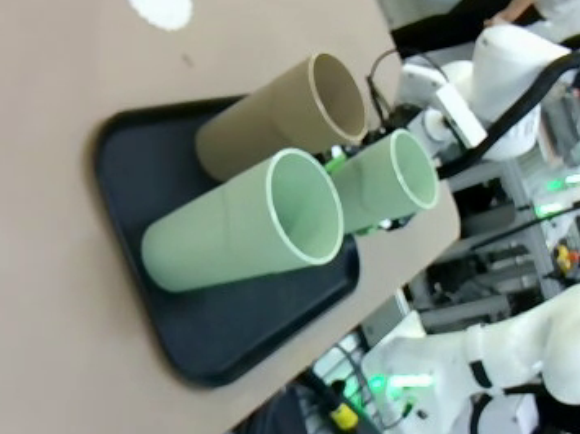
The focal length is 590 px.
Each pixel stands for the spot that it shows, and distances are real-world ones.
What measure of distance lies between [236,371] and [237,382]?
15mm

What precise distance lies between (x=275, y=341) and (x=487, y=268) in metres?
2.255

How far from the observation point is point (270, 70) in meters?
0.736

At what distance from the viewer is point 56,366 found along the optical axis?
41.0 cm

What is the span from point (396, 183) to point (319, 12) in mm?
424

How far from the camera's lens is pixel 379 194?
1.955ft

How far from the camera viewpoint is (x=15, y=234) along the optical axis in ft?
1.361

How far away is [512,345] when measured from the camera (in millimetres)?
876

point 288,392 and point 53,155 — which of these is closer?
point 53,155

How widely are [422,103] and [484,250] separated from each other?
6.386 ft

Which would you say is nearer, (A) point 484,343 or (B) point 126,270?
(B) point 126,270

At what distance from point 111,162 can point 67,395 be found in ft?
0.672

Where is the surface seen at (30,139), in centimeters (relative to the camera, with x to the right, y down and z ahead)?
(-20.8, -6.4, 44.6)

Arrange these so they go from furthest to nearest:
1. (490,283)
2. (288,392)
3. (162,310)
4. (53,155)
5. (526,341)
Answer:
(490,283) > (526,341) > (288,392) > (162,310) > (53,155)

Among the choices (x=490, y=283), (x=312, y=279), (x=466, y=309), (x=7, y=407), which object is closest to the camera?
(x=7, y=407)

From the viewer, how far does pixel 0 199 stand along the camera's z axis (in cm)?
41.2

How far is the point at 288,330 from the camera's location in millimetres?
617

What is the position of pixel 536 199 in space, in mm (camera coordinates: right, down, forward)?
(984, -77, 2245)

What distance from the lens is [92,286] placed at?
1.498ft

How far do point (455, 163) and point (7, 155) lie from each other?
0.513 m

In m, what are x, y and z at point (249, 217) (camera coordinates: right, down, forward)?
(-0.028, 0.000, 0.407)

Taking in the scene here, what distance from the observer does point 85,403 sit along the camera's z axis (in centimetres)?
41.9

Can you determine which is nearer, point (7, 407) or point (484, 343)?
point (7, 407)
